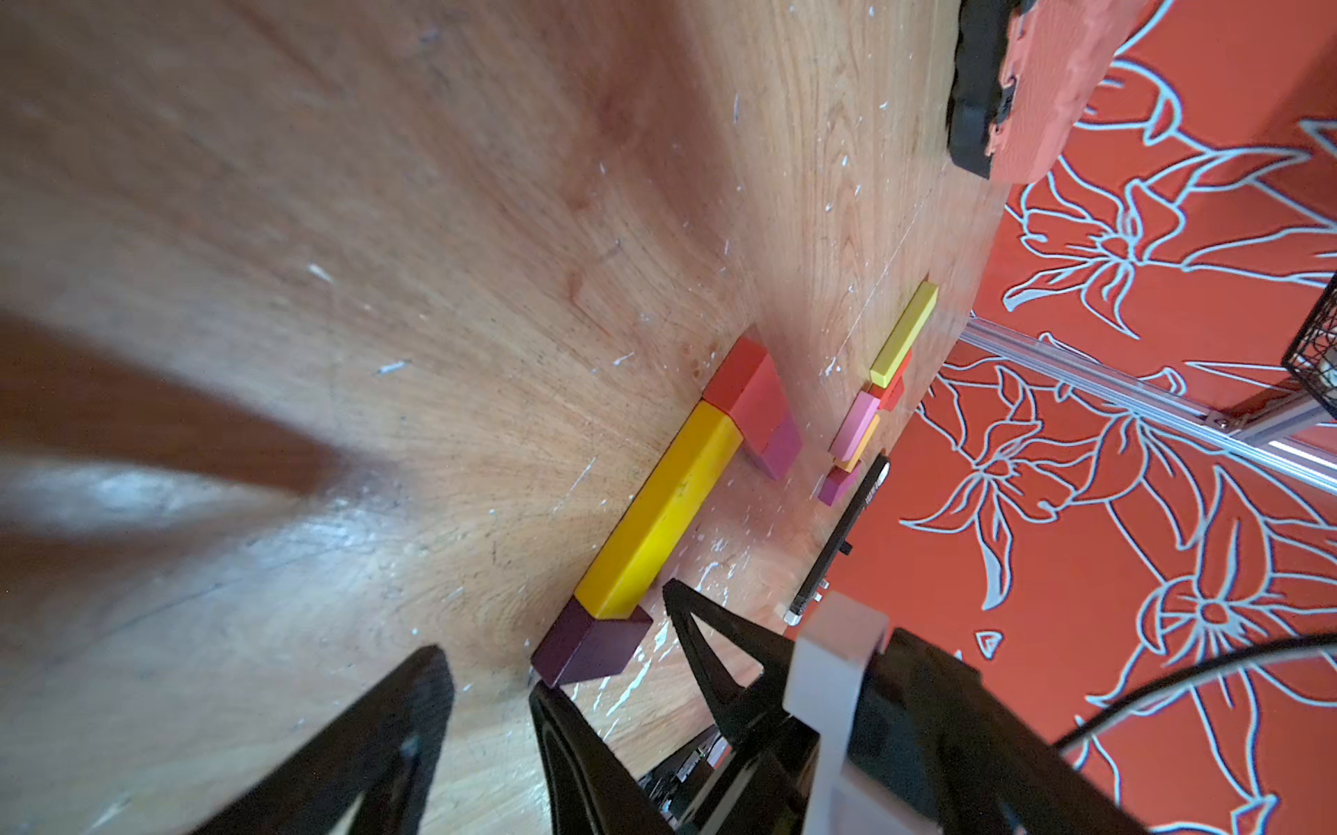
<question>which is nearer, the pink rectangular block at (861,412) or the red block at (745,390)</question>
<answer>I'd say the red block.</answer>
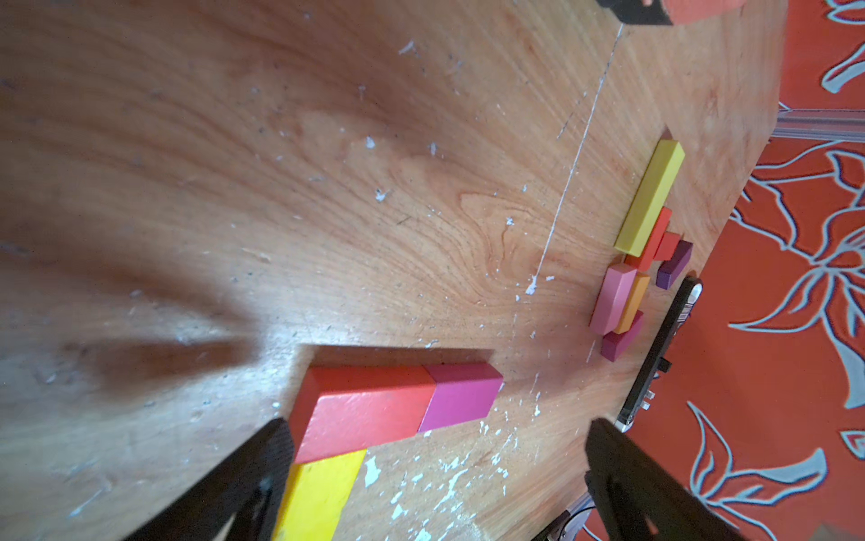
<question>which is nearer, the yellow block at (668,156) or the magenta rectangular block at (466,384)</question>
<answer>I'd say the magenta rectangular block.</answer>
